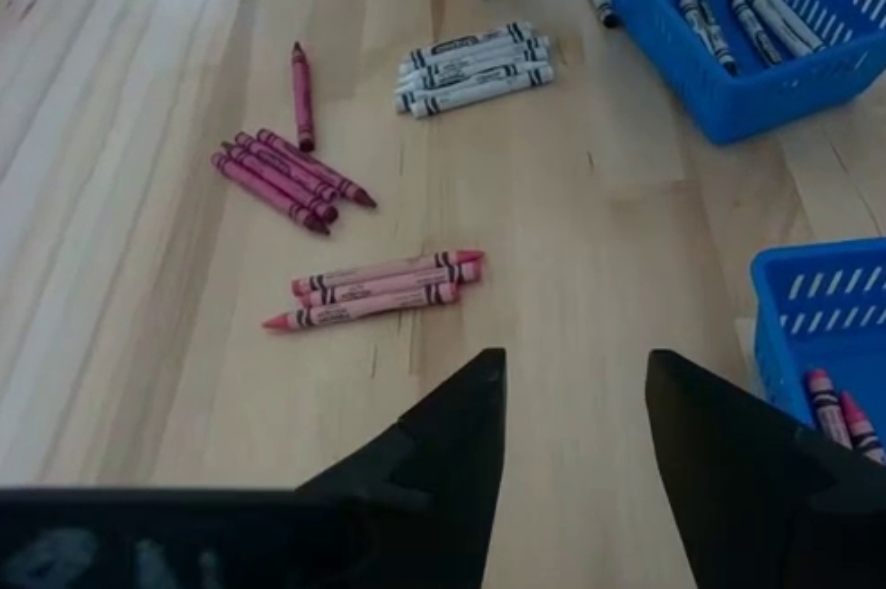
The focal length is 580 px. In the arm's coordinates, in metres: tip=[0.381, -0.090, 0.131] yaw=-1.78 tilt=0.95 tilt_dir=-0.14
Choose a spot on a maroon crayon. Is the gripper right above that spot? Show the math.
Maroon crayon: at (279, 180)
Where the gripper would land: (587, 524)
Error right in the picture ≈ -0.154 m
Error up in the picture ≈ 0.170 m
Picture right, in the arm's axes = (cos(yaw), sin(yaw)) = (cos(-1.78), sin(-1.78)) = (-0.208, -0.978)
Picture up, in the arm's axes = (-sin(yaw), cos(yaw)) = (0.978, -0.208)
Move = error right × picture right + error up × picture up = -0.154 × (-0.208, -0.978) + 0.170 × (0.978, -0.208) = (0.198, 0.115) m
Goal = tip + move = (0.381, -0.090) + (0.198, 0.115) = (0.579, 0.025) m
Distance to move = √(0.198² + 0.115²) = 0.229 m
Lined up (within 0.02 m)? 0.229 ≥ 0.02, so no
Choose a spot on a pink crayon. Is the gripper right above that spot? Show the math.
Pink crayon: at (230, 167)
Where the gripper would land: (587, 524)
Error right in the picture ≈ -0.185 m
Error up in the picture ≈ 0.183 m
Picture right, in the arm's axes = (cos(yaw), sin(yaw)) = (cos(-1.78), sin(-1.78)) = (-0.208, -0.978)
Picture up, in the arm's axes = (-sin(yaw), cos(yaw)) = (0.978, -0.208)
Move = error right × picture right + error up × picture up = -0.185 × (-0.208, -0.978) + 0.183 × (0.978, -0.208) = (0.217, 0.143) m
Goal = tip + move = (0.381, -0.090) + (0.217, 0.143) = (0.598, 0.053) m
Distance to move = √(0.217² + 0.143²) = 0.260 m
Lined up (within 0.02 m)? 0.260 ≥ 0.02, so no
